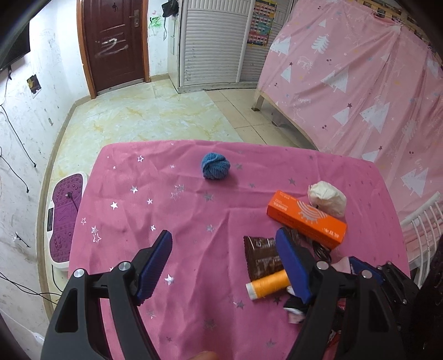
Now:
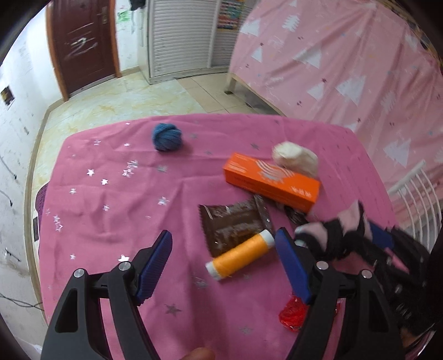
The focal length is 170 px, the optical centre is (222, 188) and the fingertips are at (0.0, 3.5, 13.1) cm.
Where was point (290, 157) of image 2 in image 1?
[324, 198]
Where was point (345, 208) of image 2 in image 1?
[361, 243]
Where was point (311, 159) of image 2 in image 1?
[341, 200]
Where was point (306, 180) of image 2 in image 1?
[336, 223]
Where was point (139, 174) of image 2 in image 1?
[187, 200]
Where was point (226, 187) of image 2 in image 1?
[266, 220]
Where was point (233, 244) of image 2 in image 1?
[270, 272]
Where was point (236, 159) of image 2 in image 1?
[280, 197]
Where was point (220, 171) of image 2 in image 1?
[262, 205]
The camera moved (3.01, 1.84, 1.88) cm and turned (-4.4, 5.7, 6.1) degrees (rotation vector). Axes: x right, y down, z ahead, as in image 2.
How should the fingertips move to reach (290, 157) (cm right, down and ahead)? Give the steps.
Same point in image 1: (324, 198)
Lens distortion: too large to triangulate
Depth ≈ 16.4 cm
Right of the camera ≈ 7.1 cm
Down from the camera ≈ -3.2 cm
From the fingertips = (right, down, depth) - fingertips = (7.1, -3.2, 16.4) - (0.0, 3.5, 13.1) = (7.1, -6.7, 3.3) cm
Would the fingertips close on that exact spot? no
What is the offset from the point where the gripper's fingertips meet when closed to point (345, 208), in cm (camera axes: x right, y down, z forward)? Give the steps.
Same point in image 1: (361, 243)
Lens distortion: too large to triangulate
Depth ≈ 18.9 cm
Right of the camera ≈ 17.0 cm
Down from the camera ≈ 2.8 cm
From the fingertips = (right, down, depth) - fingertips = (17.0, 2.8, 18.9) - (0.0, 3.5, 13.1) = (17.0, -0.7, 5.8) cm
Would the fingertips close on that exact spot? no
